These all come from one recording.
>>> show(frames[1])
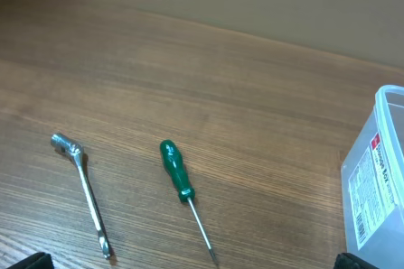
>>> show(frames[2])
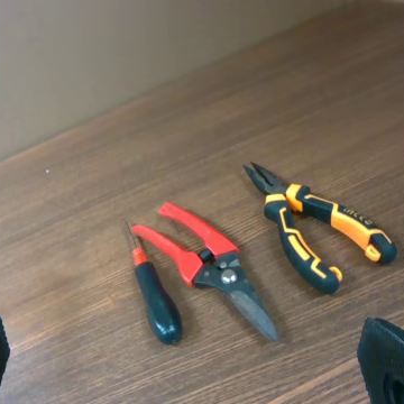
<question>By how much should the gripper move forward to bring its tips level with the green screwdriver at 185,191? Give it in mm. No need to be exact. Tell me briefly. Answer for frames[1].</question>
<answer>Something like 159 mm.</answer>
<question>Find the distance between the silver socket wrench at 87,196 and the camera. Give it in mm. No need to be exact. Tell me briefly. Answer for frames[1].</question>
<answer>Estimated at 262 mm.</answer>
